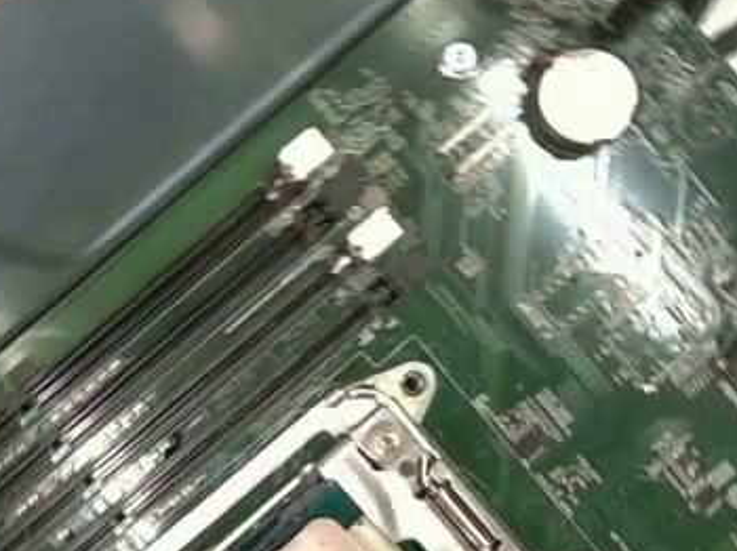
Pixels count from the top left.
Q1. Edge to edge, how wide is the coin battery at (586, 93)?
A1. 0.9 inches

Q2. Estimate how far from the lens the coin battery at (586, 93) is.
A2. 6.8 inches

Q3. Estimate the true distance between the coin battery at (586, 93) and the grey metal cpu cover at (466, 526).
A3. 3.7 inches

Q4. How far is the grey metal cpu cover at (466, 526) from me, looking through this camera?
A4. 6.9 inches

